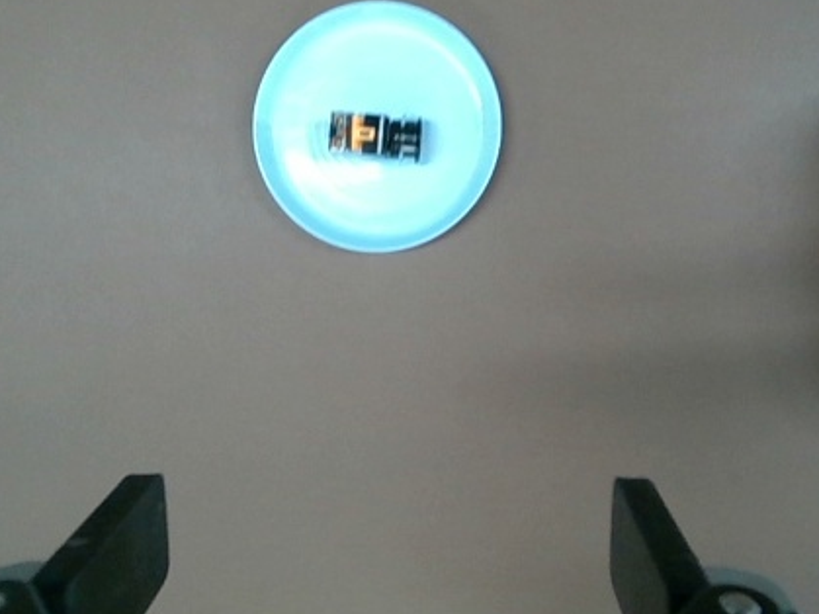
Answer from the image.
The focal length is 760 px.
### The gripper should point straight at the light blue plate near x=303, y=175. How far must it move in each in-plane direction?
9.1cm left, 7.0cm up

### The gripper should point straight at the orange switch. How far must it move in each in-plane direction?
3.3cm left, 9.7cm up

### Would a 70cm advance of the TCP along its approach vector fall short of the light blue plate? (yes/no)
no

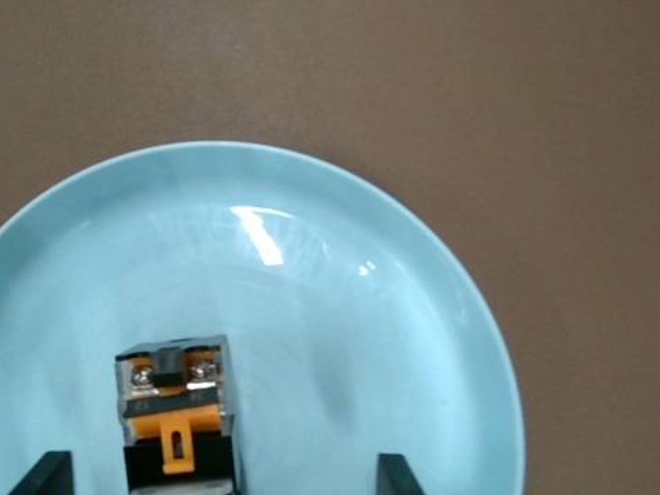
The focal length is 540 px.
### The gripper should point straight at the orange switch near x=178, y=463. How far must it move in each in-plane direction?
1.1cm left, 1.5cm up

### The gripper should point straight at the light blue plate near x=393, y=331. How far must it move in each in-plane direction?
5.5cm right, 4.5cm up

